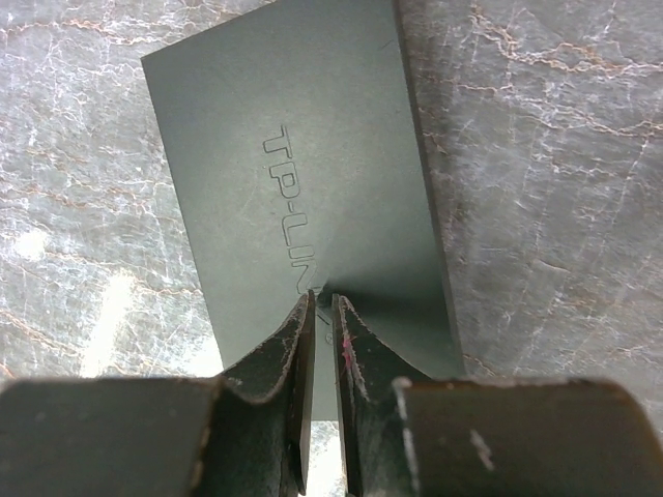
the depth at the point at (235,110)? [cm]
15.0 cm
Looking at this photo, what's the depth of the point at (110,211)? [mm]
213 mm
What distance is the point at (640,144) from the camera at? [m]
0.134 m
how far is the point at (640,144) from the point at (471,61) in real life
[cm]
6.3 cm
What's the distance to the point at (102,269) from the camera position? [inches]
8.8 in
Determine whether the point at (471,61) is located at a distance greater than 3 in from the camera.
Yes
